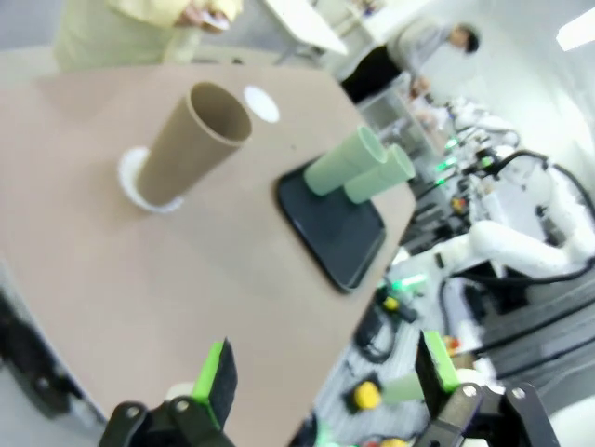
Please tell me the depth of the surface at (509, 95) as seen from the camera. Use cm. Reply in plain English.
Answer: In camera coordinates, the surface at (509, 95) has a depth of 397.5cm.
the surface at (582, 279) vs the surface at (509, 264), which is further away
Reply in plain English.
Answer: Comparing the surface at (582, 279) with the surface at (509, 264), the object at greater depth is the surface at (582, 279).
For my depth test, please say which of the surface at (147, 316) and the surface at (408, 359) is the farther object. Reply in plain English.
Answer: Given the surface at (147, 316) and the surface at (408, 359), the farther one from the lens is the surface at (408, 359).
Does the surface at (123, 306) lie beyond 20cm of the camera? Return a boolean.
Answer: true
